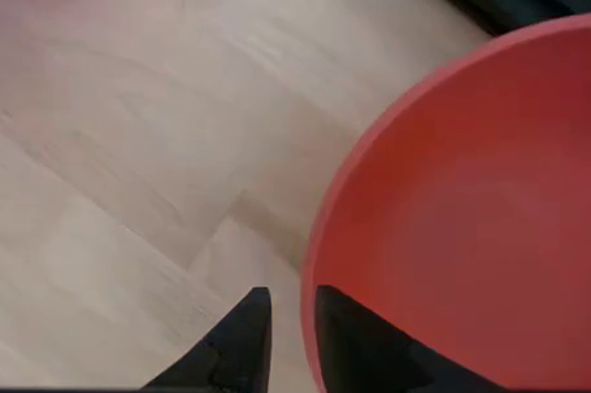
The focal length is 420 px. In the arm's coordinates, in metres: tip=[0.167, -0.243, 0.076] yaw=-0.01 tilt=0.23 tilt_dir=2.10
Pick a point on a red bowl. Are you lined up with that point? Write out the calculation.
Red bowl: pixel (489, 228)
Spot straight below the gripper: (294, 243)
Offset right in the picture ≈ 0.079 m
Offset up in the picture ≈ 0.010 m
Picture right, in the arm's axes = (cos(yaw), sin(yaw)) = (cos(-0.01), sin(-0.01)) = (1.000, -0.010)
Picture up, in the arm's axes = (-sin(yaw), cos(yaw)) = (0.010, 1.000)
Move = offset right × picture right + offset up × picture up = 0.079 × (1.000, -0.010) + 0.010 × (0.010, 1.000) = (0.079, 0.009) m
Target = tip + move = (0.167, -0.243) + (0.079, 0.009) = (0.246, -0.234) m
Length of the move = √(0.079² + 0.009²) = 0.080 m
Lined up (within 0.02 m)? 0.080 ≥ 0.02, so no
